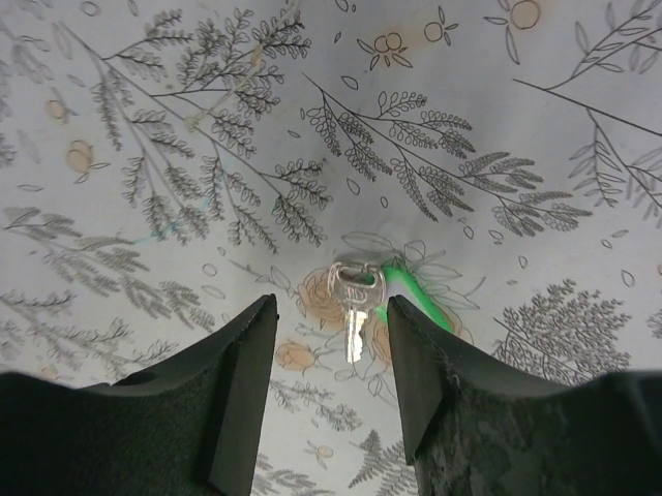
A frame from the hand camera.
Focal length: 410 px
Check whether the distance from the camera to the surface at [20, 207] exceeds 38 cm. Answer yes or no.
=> No
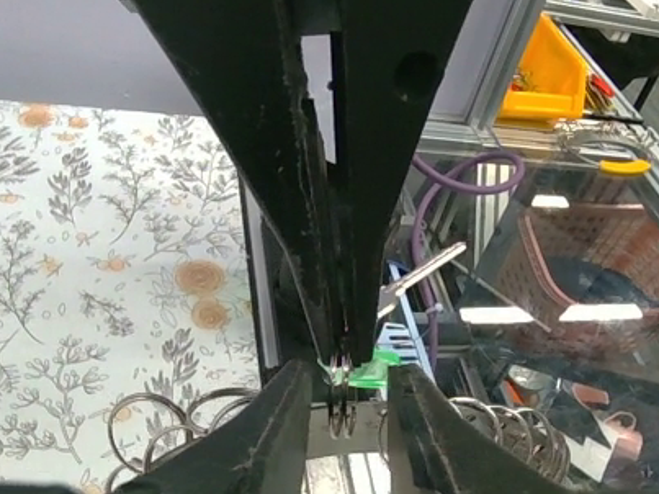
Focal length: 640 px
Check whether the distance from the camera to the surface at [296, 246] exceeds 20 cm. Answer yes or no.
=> No
